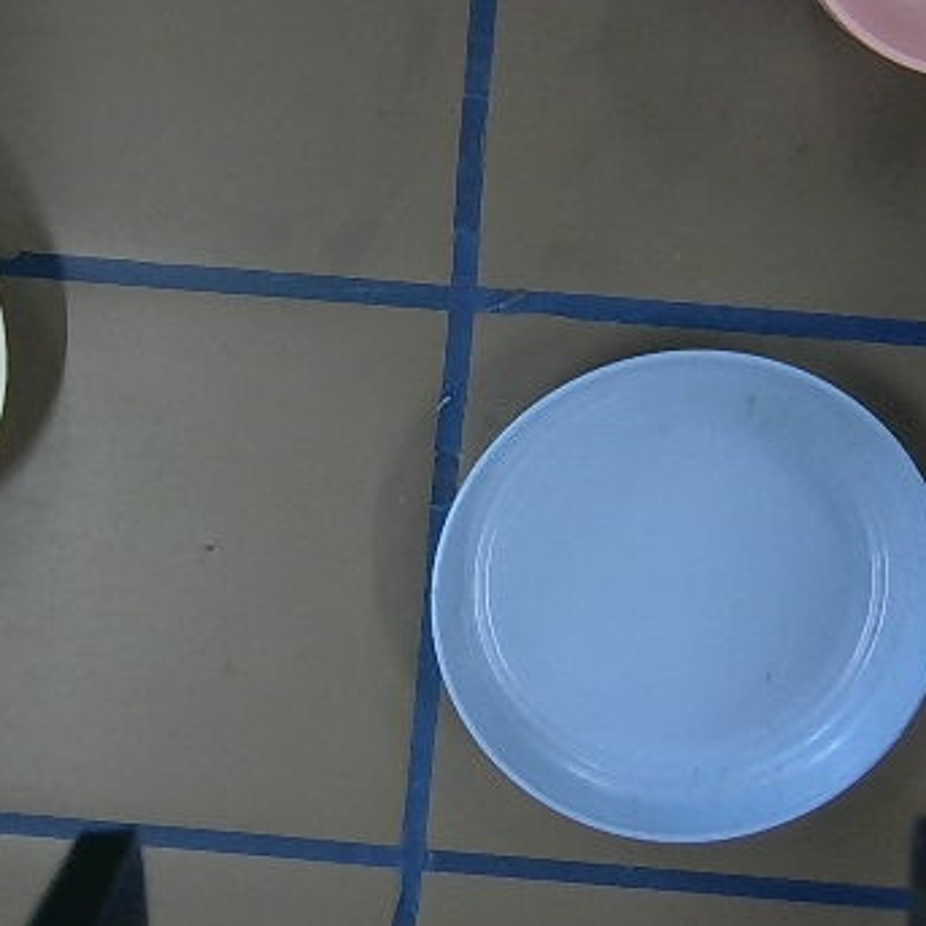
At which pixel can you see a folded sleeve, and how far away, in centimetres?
I don't see a folded sleeve.
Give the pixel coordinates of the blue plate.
(692, 595)
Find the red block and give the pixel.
I can't find the red block in this picture.
